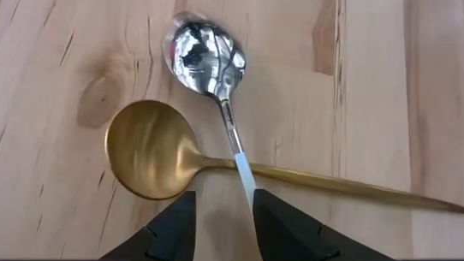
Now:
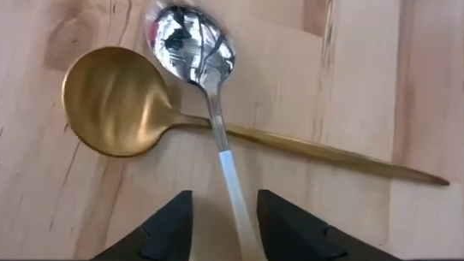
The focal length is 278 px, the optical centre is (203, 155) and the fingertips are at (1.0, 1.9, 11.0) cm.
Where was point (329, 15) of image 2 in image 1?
[337, 55]
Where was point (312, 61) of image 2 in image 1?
[325, 100]
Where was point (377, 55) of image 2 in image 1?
[386, 90]
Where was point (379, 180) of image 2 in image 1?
[401, 211]
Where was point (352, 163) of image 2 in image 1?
[371, 196]
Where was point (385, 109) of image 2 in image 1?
[400, 142]
